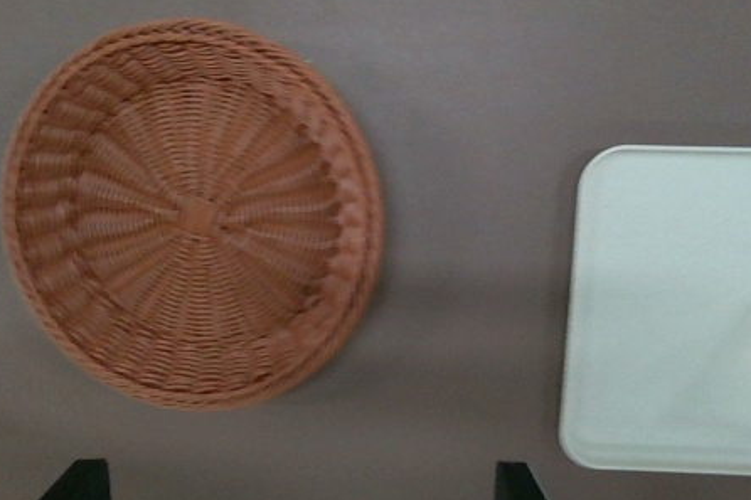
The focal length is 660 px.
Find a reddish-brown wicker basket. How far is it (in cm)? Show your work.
Position in the image: (192, 199)
Opposite edges: (192, 21), (192, 408)
Apparent span = 408 - 21 = 387 px
True span ≈ 28.9 cm
Distance = focal length * true span / apparent span = 660 * 28.9 / 387 = 49.3 cm
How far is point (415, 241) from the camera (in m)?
0.530
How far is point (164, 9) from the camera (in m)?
0.513
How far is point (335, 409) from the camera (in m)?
0.561
